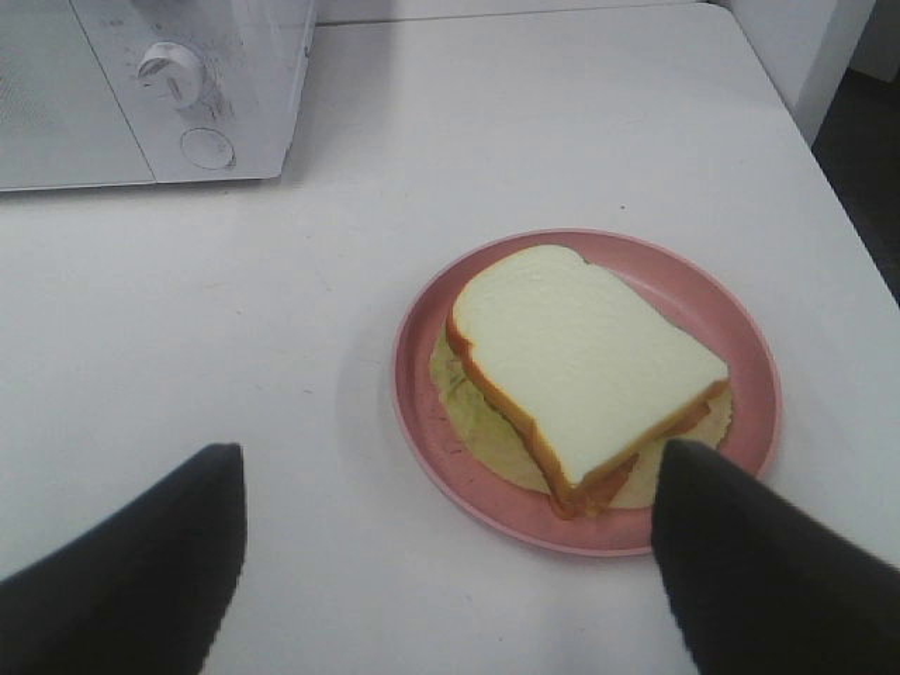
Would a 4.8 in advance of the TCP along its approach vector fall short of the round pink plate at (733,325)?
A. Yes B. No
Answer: A. Yes
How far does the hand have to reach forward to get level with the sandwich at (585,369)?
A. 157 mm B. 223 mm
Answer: B. 223 mm
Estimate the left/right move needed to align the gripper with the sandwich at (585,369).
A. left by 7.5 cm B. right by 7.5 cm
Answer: B. right by 7.5 cm
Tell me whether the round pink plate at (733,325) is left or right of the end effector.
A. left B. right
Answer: B. right
